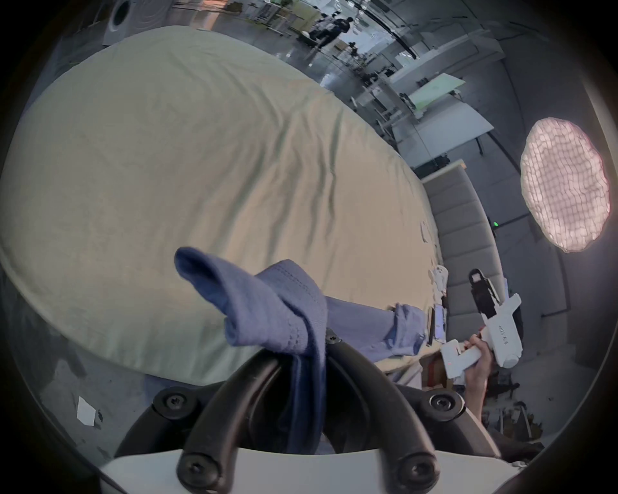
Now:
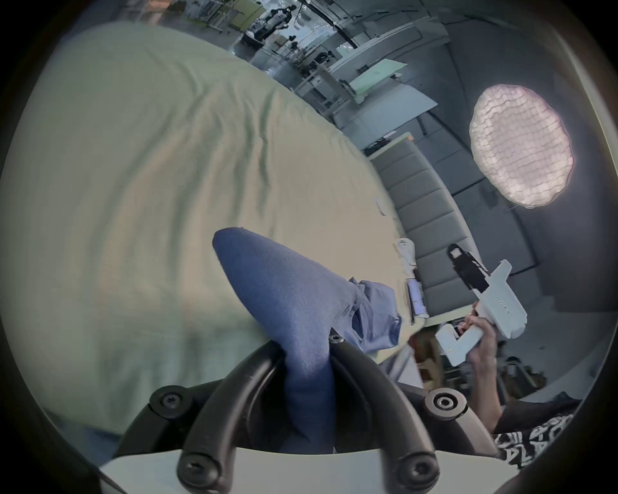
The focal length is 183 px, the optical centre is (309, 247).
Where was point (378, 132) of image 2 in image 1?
[435, 150]
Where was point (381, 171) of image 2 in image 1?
[431, 197]
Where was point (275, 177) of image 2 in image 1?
[339, 211]
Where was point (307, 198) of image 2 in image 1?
[360, 228]
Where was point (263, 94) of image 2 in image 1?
[331, 121]
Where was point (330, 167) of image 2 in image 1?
[383, 197]
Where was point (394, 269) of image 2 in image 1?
[423, 294]
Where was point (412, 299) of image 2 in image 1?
[435, 323]
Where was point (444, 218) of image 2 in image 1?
[481, 252]
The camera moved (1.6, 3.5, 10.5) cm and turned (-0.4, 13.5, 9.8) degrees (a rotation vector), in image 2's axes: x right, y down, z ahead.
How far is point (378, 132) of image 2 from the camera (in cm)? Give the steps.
Same point in image 1: (435, 150)
Lens distortion: too large to triangulate
Depth by eye ≈ 240.6 cm
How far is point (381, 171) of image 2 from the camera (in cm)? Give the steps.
Same point in image 1: (431, 197)
Lens distortion: too large to triangulate
Depth by eye ≈ 111.7 cm
